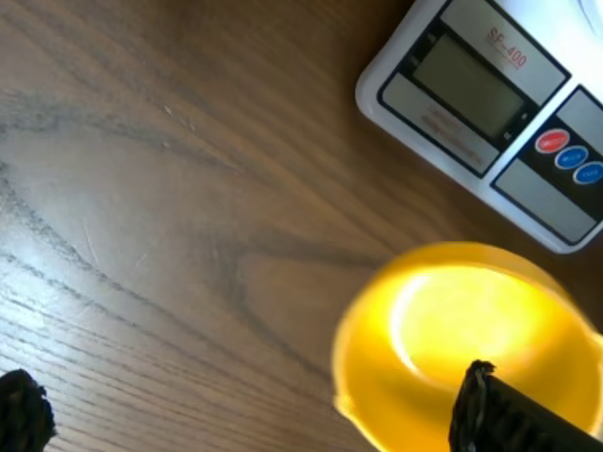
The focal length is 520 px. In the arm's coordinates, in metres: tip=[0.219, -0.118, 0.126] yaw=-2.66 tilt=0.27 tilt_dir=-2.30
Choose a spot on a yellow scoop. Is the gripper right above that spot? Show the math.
Yellow scoop: at (459, 304)
Going straight down, the gripper lands at: (169, 189)
Error right in the picture ≈ 0.067 m
Error up in the picture ≈ -0.004 m
Picture right, in the arm's axes = (cos(yaw), sin(yaw)) = (cos(-2.66), sin(-2.66)) = (-0.886, -0.463)
Picture up, in the arm's axes = (-sin(yaw), cos(yaw)) = (0.463, -0.886)
Move = error right × picture right + error up × picture up = 0.067 × (-0.886, -0.463) + (-0.004) × (0.463, -0.886) = (-0.061, -0.027) m
New position = tip + move = (0.219, -0.118) + (-0.061, -0.027) = (0.158, -0.145) m
Distance to move = √((-0.061)² + (-0.027)²) = 0.067 m
Lined up (within 0.02 m)? 0.067 ≥ 0.02, so no
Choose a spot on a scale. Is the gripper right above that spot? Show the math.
Scale: at (515, 83)
Going straight down, the gripper lands at: (169, 189)
Error right in the picture ≈ 0.142 m
Error up in the picture ≈ 0.044 m
Picture right, in the arm's axes = (cos(yaw), sin(yaw)) = (cos(-2.66), sin(-2.66)) = (-0.886, -0.463)
Picture up, in the arm's axes = (-sin(yaw), cos(yaw)) = (0.463, -0.886)
Move = error right × picture right + error up × picture up = 0.142 × (-0.886, -0.463) + 0.044 × (0.463, -0.886) = (-0.105, -0.105) m
New position = tip + move = (0.219, -0.118) + (-0.105, -0.105) = (0.114, -0.223) m
Distance to move = √((-0.105)² + (-0.105)²) = 0.148 m
Lined up (within 0.02 m)? 0.148 ≥ 0.02, so no
